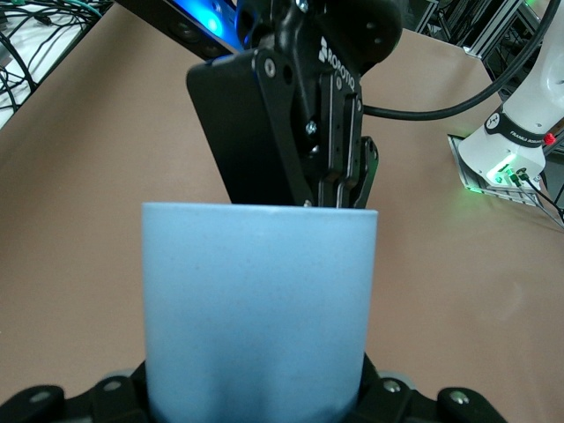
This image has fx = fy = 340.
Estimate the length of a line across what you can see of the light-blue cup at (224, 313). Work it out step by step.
True span ≈ 6.6 cm
Edge pixels: (144, 313), (367, 313)
Apparent span = 367 - 144 = 223 px
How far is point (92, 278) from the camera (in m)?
0.471
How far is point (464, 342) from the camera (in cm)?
56.2
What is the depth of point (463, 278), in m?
0.642
